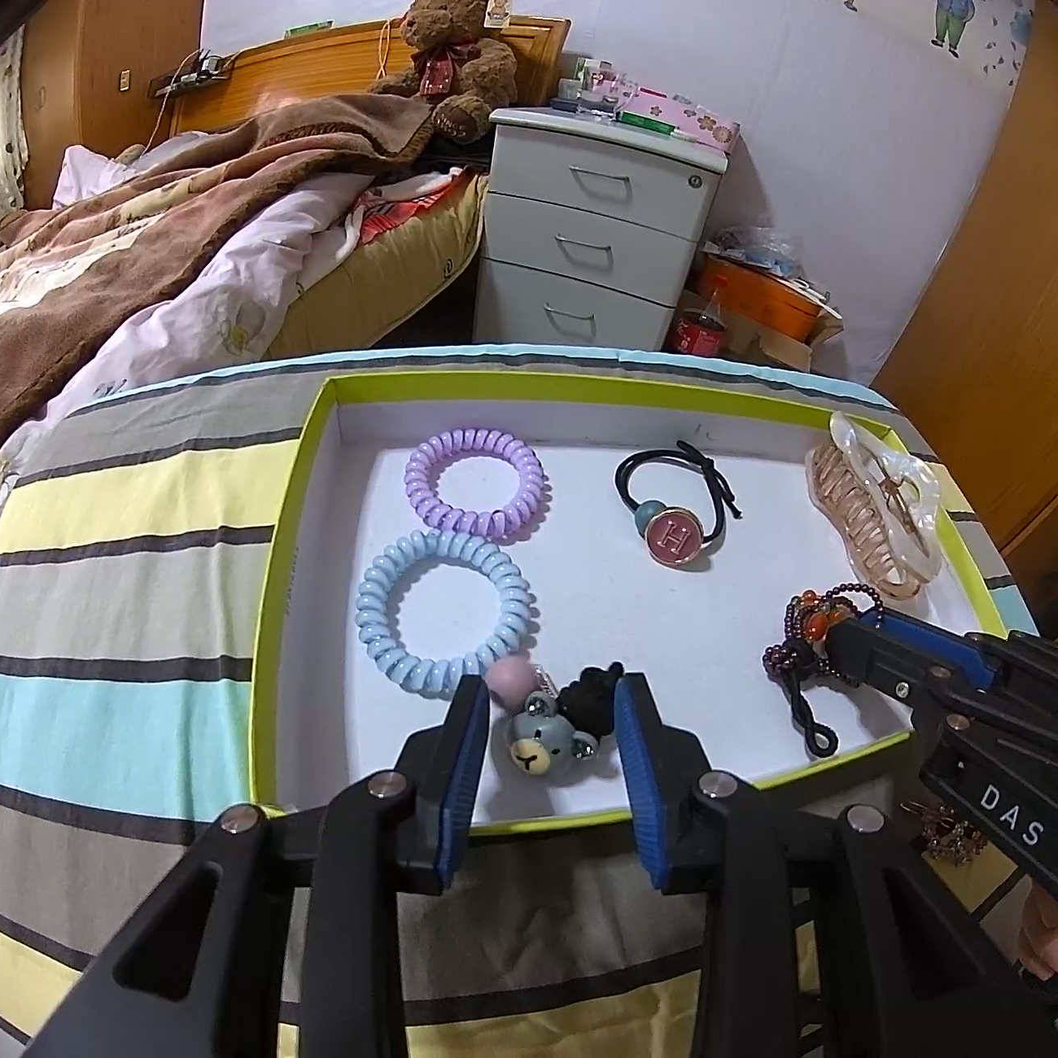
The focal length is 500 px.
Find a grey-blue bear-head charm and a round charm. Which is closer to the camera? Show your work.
Grey-blue bear-head charm: at (545, 740), depth ≈ 11.8 cm
Round charm: at (671, 534), depth ≈ 17.0 cm
Comparison: 11.8 < 17.0
Closer to the camera: grey-blue bear-head charm
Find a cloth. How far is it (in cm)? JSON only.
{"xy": [201, 203], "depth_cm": 47.6}
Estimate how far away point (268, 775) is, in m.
0.093
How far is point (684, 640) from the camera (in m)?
0.160
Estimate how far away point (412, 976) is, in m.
0.092
